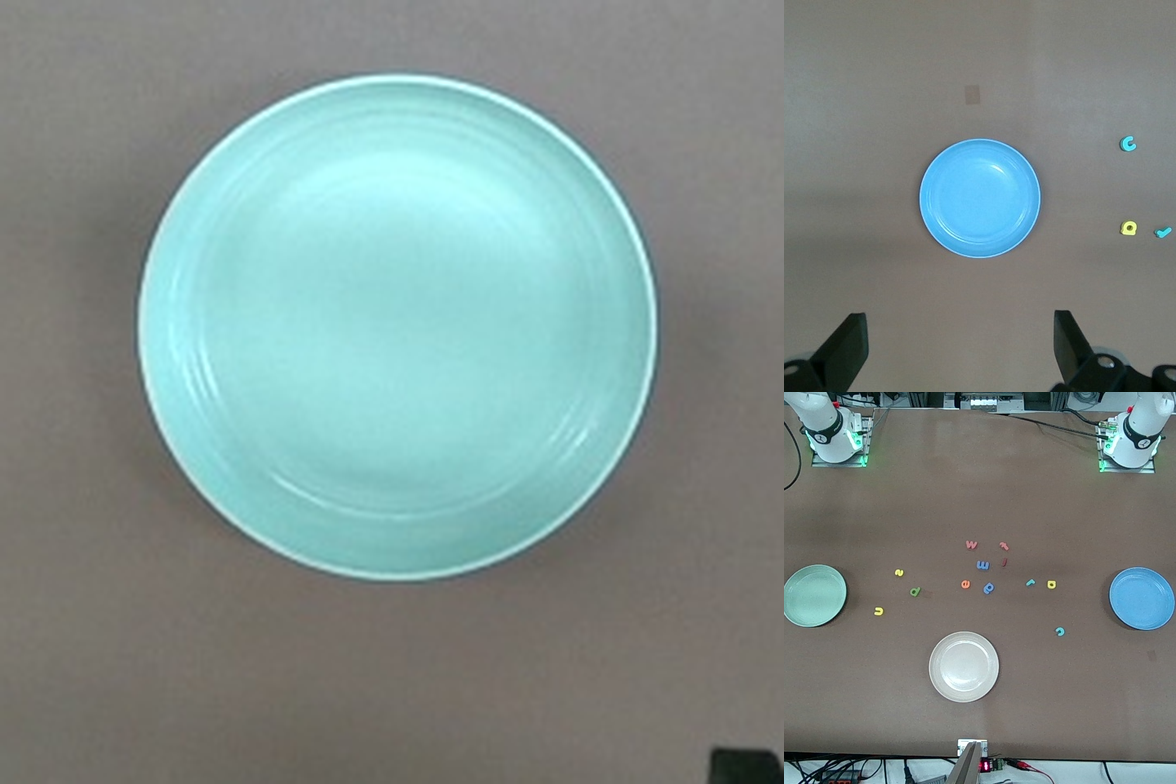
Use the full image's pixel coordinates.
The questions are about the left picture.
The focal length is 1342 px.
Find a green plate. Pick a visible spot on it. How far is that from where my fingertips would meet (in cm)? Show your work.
Where the fingertips would meet: pixel (328, 782), depth ≈ 16.4 cm
Green plate: pixel (398, 326), depth ≈ 53.4 cm
Ahead = object depth - fingertip depth = 53.4 - 16.4 = 37.0 cm
Right of the fingertips ≈ 0.4 cm
Down from the fingertips ≈ -4.7 cm
Straight-line distance = √(ahead² + right² + down²) = √(37.0² + 0.4² + (-4.7)²) = 37.3 cm
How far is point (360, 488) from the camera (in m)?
0.545
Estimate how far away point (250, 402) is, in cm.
53.7
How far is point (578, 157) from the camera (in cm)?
50.1
